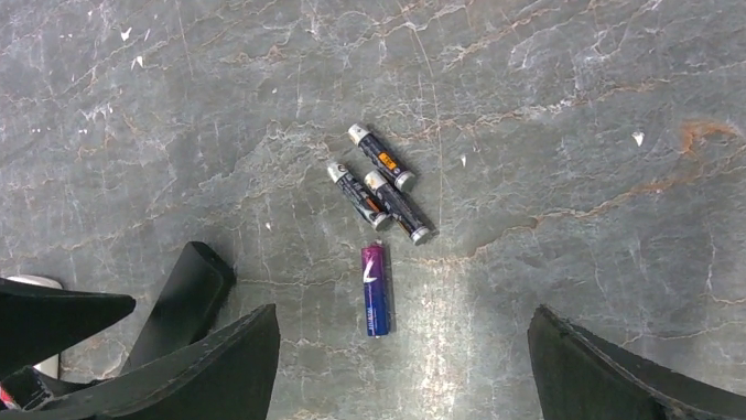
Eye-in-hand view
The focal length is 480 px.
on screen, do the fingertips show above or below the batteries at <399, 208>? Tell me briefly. In the 2D image, the fingertips are below the batteries at <399, 208>.
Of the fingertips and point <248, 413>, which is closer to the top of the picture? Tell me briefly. The fingertips are closer to the top edge than point <248, 413>.
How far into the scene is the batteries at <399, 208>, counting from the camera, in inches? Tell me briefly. Approximately 8.7 in.
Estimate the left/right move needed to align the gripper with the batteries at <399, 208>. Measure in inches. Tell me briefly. Around 0.1 in to the left.
